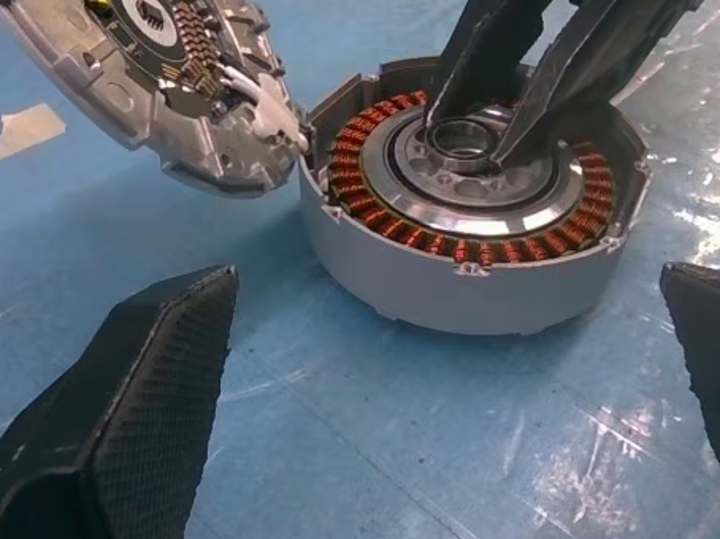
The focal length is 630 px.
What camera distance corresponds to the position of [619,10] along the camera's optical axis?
14.7 cm

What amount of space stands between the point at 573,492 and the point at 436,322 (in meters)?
0.047

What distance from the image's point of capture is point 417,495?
13.1cm

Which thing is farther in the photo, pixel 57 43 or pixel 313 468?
pixel 313 468

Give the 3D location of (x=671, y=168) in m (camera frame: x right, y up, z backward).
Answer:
(0.108, 0.035, -0.209)

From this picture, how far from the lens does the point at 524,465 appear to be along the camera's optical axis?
135mm

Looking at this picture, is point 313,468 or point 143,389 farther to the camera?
point 313,468

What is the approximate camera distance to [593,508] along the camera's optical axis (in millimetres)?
129

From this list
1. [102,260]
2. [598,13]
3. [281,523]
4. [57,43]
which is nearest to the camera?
[57,43]

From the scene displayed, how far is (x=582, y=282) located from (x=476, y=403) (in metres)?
0.038

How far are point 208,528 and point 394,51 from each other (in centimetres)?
21.3

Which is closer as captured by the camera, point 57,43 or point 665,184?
point 57,43

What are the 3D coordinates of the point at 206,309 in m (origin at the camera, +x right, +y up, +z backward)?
(-0.022, -0.006, -0.092)

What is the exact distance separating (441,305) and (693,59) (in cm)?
20.7

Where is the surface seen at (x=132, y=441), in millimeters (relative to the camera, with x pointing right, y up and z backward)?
(-24, -18, -69)

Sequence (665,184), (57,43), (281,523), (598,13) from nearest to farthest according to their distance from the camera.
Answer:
1. (57,43)
2. (281,523)
3. (598,13)
4. (665,184)

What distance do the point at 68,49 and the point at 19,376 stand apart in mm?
87

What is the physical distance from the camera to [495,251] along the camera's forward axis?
146 mm

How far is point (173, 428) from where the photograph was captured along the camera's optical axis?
0.261ft

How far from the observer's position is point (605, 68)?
0.147 m

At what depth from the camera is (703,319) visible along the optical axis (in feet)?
0.283

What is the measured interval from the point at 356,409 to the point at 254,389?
0.081 feet

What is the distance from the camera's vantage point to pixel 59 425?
0.065m
